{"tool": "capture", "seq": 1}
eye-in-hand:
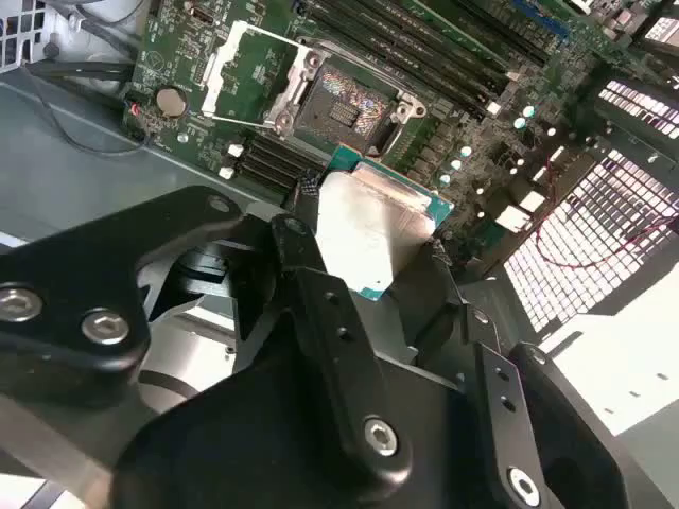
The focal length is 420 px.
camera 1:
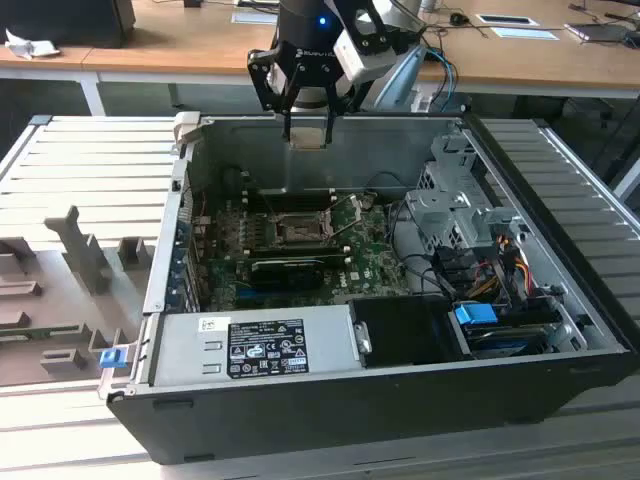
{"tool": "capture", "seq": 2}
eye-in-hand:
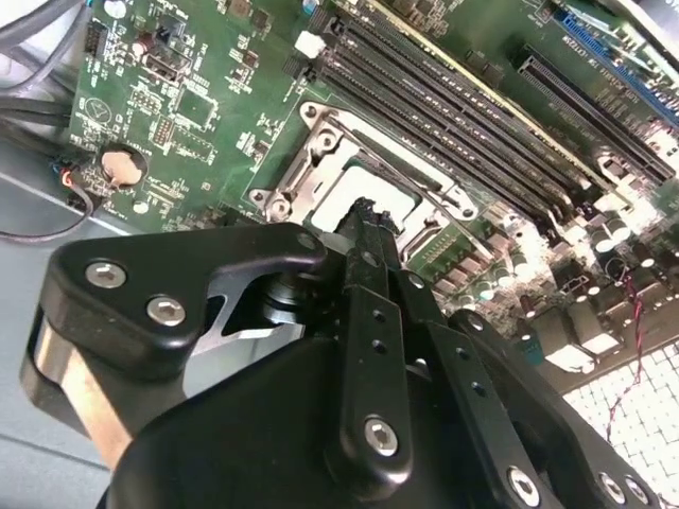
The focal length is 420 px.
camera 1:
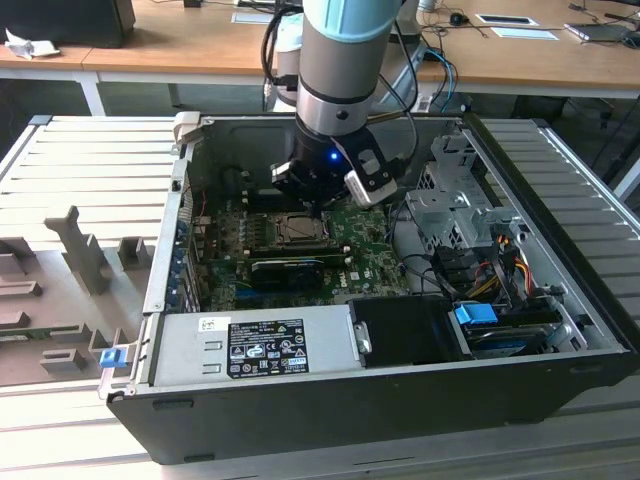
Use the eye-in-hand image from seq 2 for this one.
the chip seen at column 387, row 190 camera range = 203 millimeters
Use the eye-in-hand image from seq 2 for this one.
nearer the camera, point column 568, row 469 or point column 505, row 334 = Point column 568, row 469
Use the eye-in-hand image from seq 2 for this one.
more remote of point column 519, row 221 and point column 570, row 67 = Point column 519, row 221
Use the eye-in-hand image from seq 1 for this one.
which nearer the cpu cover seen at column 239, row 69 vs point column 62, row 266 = Point column 62, row 266
